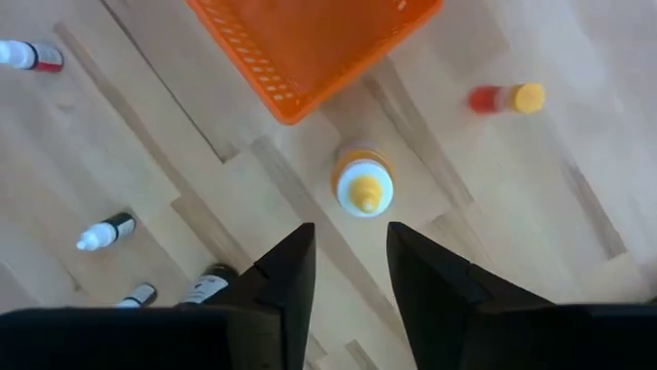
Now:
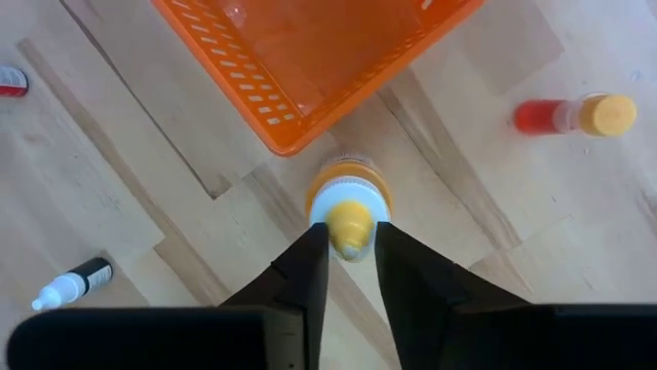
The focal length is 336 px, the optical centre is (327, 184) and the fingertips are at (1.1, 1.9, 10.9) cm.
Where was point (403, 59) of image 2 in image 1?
[383, 49]
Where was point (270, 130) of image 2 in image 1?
[276, 104]
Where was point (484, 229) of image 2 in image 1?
[444, 190]
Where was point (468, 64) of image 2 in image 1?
[434, 55]
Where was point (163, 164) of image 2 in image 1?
[181, 133]
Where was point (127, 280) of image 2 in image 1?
[148, 231]
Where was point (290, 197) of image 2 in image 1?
[288, 163]
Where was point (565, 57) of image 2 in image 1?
[509, 52]
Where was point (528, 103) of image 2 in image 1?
[479, 88]
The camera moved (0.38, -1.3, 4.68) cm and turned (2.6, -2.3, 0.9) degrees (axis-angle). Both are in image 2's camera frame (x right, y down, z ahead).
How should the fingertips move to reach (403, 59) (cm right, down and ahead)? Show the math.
Same point in image 1: (383, 49)
Lens distortion: small
With the camera's turn undone = (383, 49) rotated by (-2.6, 2.3, -0.9) degrees = (394, 65)
Parallax in x = 394 - 403 = -9 px, too small to triangulate
Depth ≈ 13.7 cm
Right of the camera = (x - centre x) × depth / focal length = (403 - 327) × 13.7 / 336 = 3.1 cm
Down from the camera = (y - centre y) × depth / focal length = (59 - 184) × 13.7 / 336 = -5.1 cm
From the fingertips = (right, down, depth) - fingertips = (3.1, -5.1, 13.7) - (1.1, 1.9, 10.9) = (2.0, -7.0, 2.8) cm
Between the fingers? no
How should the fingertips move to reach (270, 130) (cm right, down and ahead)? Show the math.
Same point in image 1: (276, 104)
Lens distortion: small
With the camera's turn undone = (276, 104) rotated by (-2.6, 2.3, -0.9) degrees = (289, 121)
Parallax in x = 289 - 270 = 19 px
Pixels from centre = 289 - 327 = -38 px
Depth = (focal length × move right - pixels from centre × move ahead) / parallax = (336 × 0.38 - (-38) × 4.68) / 19 = (127.68 - (-177.84)) / 19 = 305.52 / 19 = 16.1 cm
Right of the camera = (x - centre x) × depth / focal length = (270 - 327) × 16.1 / 336 = -2.7 cm
Down from the camera = (y - centre y) × depth / focal length = (130 - 184) × 16.1 / 336 = -2.6 cm
From the fingertips = (right, down, depth) - fingertips = (-2.7, -2.6, 16.1) - (1.1, 1.9, 10.9) = (-3.8, -4.5, 5.2) cm
Between the fingers? no
